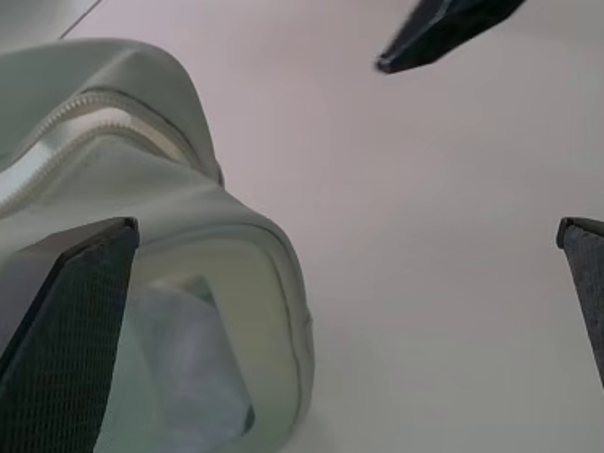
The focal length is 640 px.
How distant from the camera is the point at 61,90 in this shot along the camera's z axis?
19.3 centimetres

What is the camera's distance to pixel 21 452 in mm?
64

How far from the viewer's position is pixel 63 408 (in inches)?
2.88

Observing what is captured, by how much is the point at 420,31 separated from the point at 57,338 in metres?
0.138

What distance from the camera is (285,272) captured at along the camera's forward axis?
0.573ft

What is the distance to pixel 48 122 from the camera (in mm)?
186

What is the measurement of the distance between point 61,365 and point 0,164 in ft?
0.460

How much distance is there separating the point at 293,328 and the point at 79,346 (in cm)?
11.7

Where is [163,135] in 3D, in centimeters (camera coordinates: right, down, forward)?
(-4.3, -2.8, 19.5)

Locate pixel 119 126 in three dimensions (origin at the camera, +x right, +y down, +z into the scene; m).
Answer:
(-0.053, -0.030, 0.184)

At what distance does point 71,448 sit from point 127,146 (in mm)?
118

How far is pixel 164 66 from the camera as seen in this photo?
201 millimetres

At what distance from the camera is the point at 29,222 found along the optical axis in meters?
0.145

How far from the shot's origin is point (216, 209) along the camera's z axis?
0.159 meters

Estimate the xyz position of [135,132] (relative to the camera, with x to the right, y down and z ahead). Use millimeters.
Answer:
(-49, -28, 187)

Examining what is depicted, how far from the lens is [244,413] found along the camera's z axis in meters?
0.212

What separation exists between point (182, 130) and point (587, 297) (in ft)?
0.458
